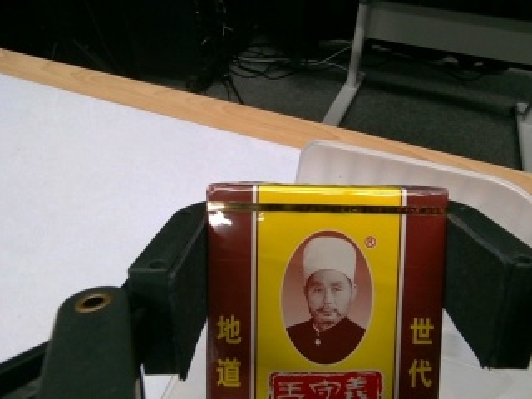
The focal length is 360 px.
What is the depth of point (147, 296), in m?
0.06
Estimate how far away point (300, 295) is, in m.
0.08
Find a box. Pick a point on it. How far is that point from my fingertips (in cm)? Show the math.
Where the fingertips would meet: at (320, 220), depth: about 11.2 cm
Box: at (325, 253), depth: about 7.8 cm
Ahead = object depth - fingertip depth = 7.8 - 11.2 = -3.4 cm
Right of the fingertips: about -0.2 cm
Down from the fingertips: about 0.5 cm
Total distance = sqrt(ahead^2 + right^2 + down^2) = sqrt((-3.4)^2 + (-0.2)^2 + 0.5^2) = 3.4 cm
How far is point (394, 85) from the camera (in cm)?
172.5
